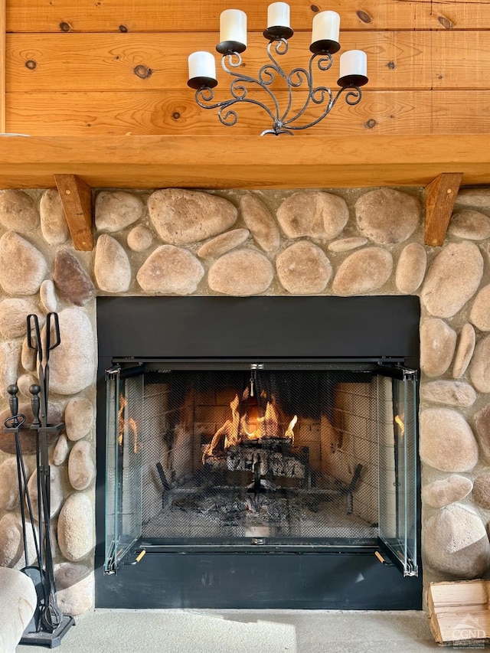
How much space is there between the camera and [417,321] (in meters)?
1.93

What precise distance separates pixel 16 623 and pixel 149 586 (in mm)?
809

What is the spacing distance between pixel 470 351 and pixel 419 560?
758mm

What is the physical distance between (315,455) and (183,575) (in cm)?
64

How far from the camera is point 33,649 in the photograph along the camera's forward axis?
1706 millimetres

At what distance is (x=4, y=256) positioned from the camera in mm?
1894

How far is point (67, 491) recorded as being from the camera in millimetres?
1930

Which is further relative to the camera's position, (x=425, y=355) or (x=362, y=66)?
(x=425, y=355)

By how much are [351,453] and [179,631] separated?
85 cm

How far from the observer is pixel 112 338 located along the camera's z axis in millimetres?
1941

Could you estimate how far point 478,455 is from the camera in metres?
1.88

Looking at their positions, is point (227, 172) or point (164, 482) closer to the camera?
point (227, 172)

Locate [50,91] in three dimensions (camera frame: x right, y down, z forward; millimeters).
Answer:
(-693, -837, 1952)

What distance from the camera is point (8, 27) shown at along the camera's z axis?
1.96 metres

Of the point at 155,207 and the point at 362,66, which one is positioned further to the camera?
the point at 155,207

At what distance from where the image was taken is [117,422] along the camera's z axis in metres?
1.88

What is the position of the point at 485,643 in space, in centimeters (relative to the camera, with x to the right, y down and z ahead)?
(75, 99, 172)

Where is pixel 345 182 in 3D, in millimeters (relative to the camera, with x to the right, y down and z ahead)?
(338, -483, 1841)

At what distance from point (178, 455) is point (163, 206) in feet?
3.06

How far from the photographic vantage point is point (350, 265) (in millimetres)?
1899

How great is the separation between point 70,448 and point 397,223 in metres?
1.38
